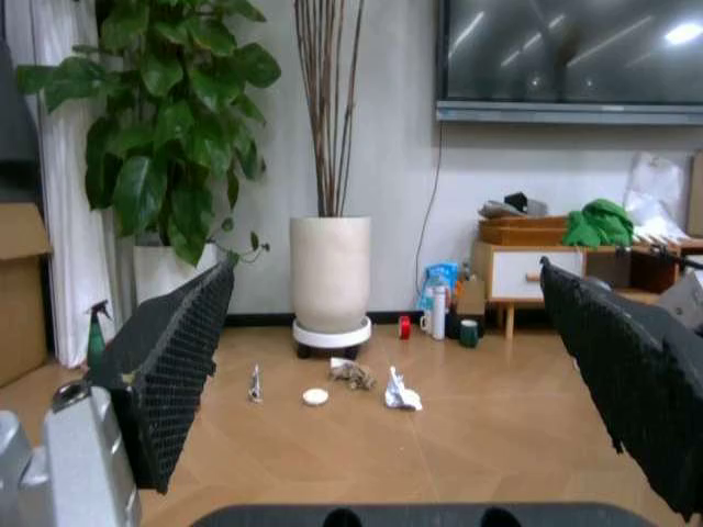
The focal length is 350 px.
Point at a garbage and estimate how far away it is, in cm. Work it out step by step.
Pixel: (343, 368)
Edges: (331, 366), (374, 383)
Apparent size = sqrt((374 - 331)**2 + (383 - 366)**2) = 46 px
Actual size ~ 19.1 cm
Distance from the camera = focal length * actual size / apparent size = 350 * 19.1 / 46 = 145.3 cm
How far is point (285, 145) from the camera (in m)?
2.000
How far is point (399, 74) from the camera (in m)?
1.972
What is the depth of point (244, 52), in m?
1.653
